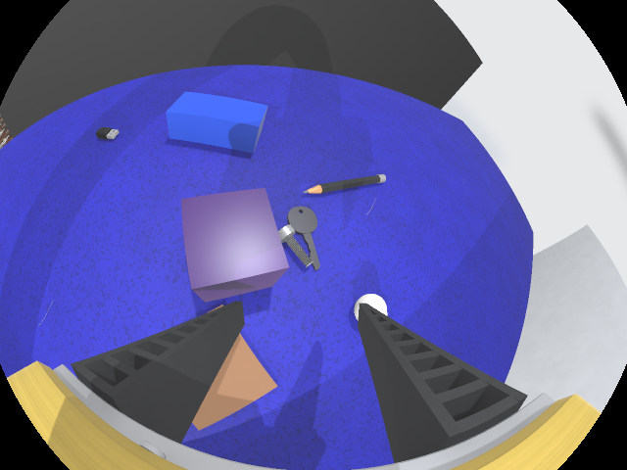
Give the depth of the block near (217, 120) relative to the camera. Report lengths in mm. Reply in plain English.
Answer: The block near (217, 120) has a depth from the camera of 163 mm.
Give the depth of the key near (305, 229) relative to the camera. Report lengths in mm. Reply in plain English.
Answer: The key near (305, 229) has a depth from the camera of 182 mm.
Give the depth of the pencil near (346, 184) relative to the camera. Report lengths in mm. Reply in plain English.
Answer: The pencil near (346, 184) has a depth from the camera of 217 mm.
